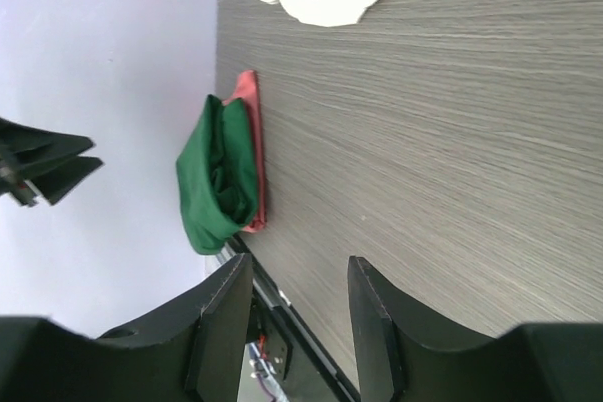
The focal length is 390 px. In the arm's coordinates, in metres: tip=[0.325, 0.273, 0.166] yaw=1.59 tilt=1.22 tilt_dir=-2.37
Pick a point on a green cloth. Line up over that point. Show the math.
Green cloth: at (215, 164)
Spot straight below the gripper: (534, 232)
Error right in the picture ~ -0.384 m
Error up in the picture ~ 0.038 m
Picture right, in the arm's axes = (cos(yaw), sin(yaw)) = (cos(1.59), sin(1.59)) = (-0.019, 1.000)
Picture up, in the arm's axes = (-sin(yaw), cos(yaw)) = (-1.000, -0.019)
Move = error right * picture right + error up * picture up = -0.384 * (-0.019, 1.000) + 0.038 * (-1.000, -0.019) = (-0.031, -0.385) m
New position = tip + move = (0.325, 0.273) + (-0.031, -0.385) = (0.294, -0.112) m
Distance to move = sqrt((-0.031)**2 + (-0.385)**2) = 0.386 m
Lined up before moving (within 0.02 m)? 0.386 >= 0.02, so no
